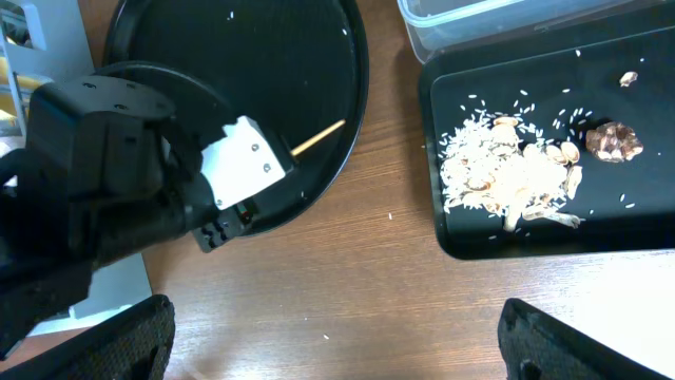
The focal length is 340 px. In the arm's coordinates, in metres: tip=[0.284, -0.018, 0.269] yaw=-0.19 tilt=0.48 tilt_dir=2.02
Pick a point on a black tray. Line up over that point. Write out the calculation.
Black tray: pixel (535, 64)
Where the gripper would land: (414, 210)
Offset right in the picture ≈ 0.109 m
Offset up in the picture ≈ 0.139 m
Picture right, in the arm's axes = (cos(yaw), sin(yaw)) = (cos(-0.19), sin(-0.19)) = (0.982, -0.189)
Picture up, in the arm's axes = (-sin(yaw), cos(yaw)) = (0.189, 0.982)
Move = offset right * picture right + offset up * picture up = 0.109 * (0.982, -0.189) + 0.139 * (0.189, 0.982) = (0.133, 0.116) m
New position = tip + move = (0.284, -0.018) + (0.133, 0.116) = (0.417, 0.098) m
Length of the move = sqrt(0.133^2 + 0.116^2) = 0.176 m
Already lined up (within 0.02 m)? 0.176 >= 0.02, so no
